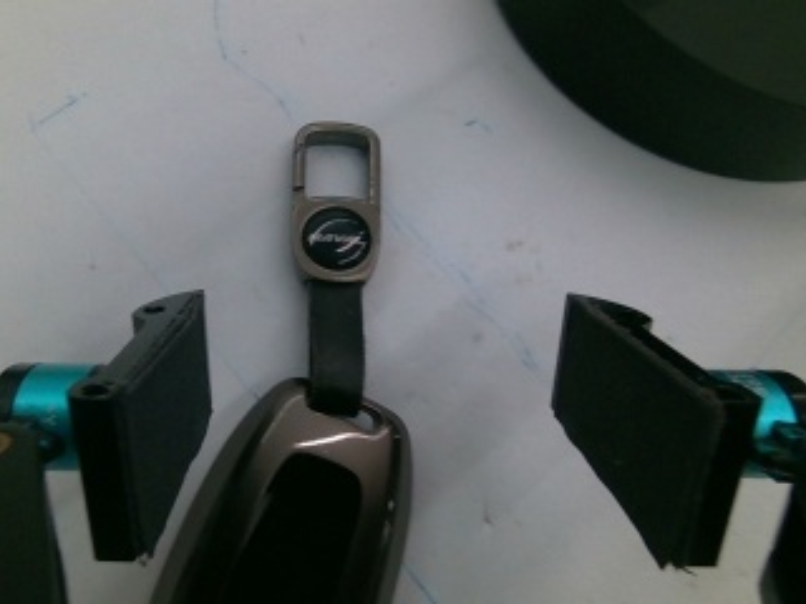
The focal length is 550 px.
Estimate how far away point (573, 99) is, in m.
0.151
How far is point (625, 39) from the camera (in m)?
0.129
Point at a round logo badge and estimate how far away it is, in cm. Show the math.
Location: (336, 232)
Edge pixels: (303, 239), (371, 239)
Apparent span = 371 − 303 = 68 px
Actual span ≈ 1.6 cm
Distance = focal length × actual span / apparent span = 550 × 1.6 / 68 = 12.9 cm
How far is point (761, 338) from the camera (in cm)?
13.9
